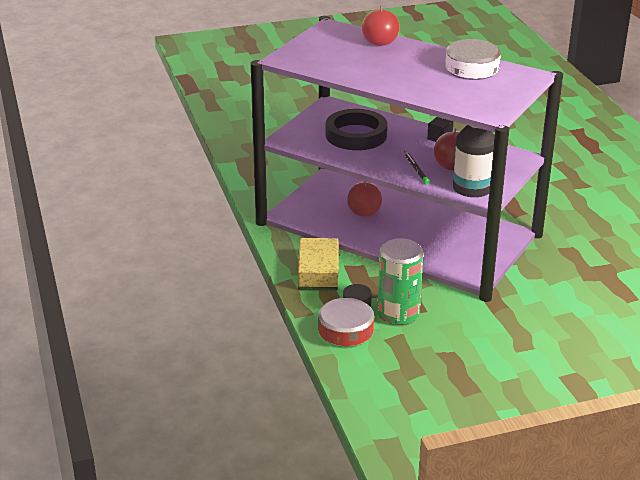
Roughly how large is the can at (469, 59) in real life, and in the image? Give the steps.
Actual span: about 8.2 cm
Edges: (446, 59), (499, 59)
Span in the image = 499 - 446 = 53 px
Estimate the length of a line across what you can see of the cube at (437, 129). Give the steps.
Actual span: about 4.0 cm
Edges: (428, 128), (452, 131)
Span in the image = sqrt((452 - 428)^2 + (131 - 128)^2) = 24 px
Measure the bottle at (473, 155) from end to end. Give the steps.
Actual span: about 11.1 cm
Edges: (469, 196), (476, 127)
Span in the image = sqrt((476 - 469)^2 + (196 - 127)^2) = 69 px
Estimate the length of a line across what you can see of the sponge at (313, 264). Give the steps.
Actual span: about 6.2 cm
Edges: (298, 264), (337, 264)
Span in the image = 337 - 298 = 39 px
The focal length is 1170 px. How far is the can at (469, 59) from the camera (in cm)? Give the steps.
Distance from the camera = focal length * actual span / span in the image = 1170 * 8.2 / 53 = 181.0 cm
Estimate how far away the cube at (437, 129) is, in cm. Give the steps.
Distance from the camera = focal length * actual span / span in the image = 1170 * 4.0 / 24 = 195.0 cm
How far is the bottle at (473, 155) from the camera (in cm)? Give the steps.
Distance from the camera = focal length * actual span / span in the image = 1170 * 11.1 / 69 = 188.2 cm
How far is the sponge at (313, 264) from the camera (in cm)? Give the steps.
Distance from the camera = focal length * actual span / span in the image = 1170 * 6.2 / 39 = 186.0 cm
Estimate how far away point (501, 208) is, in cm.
180.7
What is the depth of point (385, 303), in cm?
179.4
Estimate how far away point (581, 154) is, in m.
2.26
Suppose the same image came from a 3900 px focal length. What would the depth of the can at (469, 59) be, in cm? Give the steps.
Distance from the camera = focal length * actual span / span in the image = 3900 * 8.2 / 53 = 603.4 cm
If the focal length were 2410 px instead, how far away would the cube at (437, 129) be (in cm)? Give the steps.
Distance from the camera = focal length * actual span / span in the image = 2410 * 4.0 / 24 = 401.7 cm
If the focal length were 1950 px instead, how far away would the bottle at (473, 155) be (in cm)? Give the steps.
Distance from the camera = focal length * actual span / span in the image = 1950 * 11.1 / 69 = 313.7 cm
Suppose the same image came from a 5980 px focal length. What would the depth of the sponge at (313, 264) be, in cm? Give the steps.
Distance from the camera = focal length * actual span / span in the image = 5980 * 6.2 / 39 = 950.7 cm
